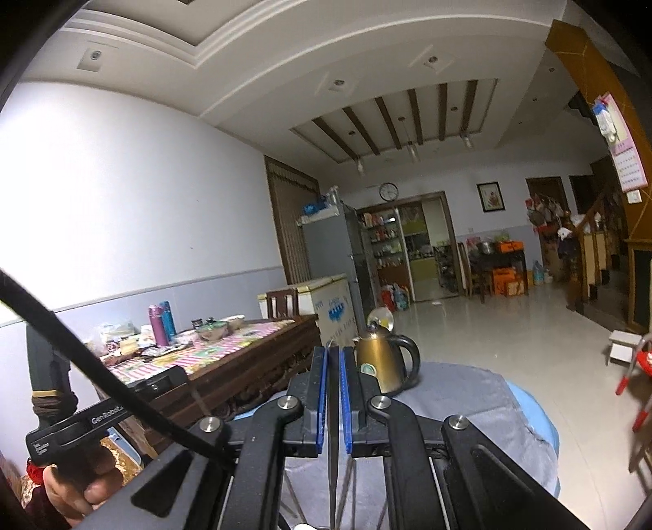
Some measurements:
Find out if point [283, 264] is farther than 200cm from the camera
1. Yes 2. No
1. Yes
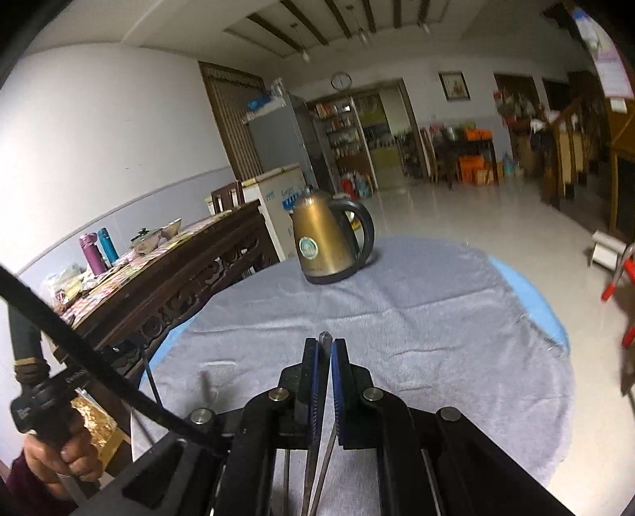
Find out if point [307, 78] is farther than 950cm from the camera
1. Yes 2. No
2. No
